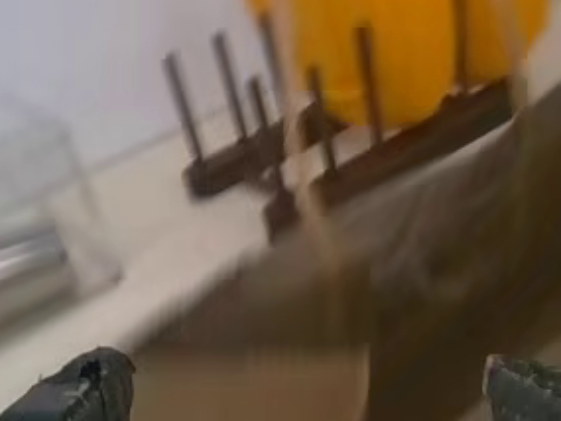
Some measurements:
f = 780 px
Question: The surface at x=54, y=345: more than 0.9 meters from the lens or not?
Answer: No.

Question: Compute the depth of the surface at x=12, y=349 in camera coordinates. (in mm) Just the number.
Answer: 407

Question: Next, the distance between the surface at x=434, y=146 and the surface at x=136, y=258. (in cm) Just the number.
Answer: 19.2

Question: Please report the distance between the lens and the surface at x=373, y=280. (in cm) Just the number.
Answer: 21.4

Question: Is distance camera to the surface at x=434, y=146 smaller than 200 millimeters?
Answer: No.

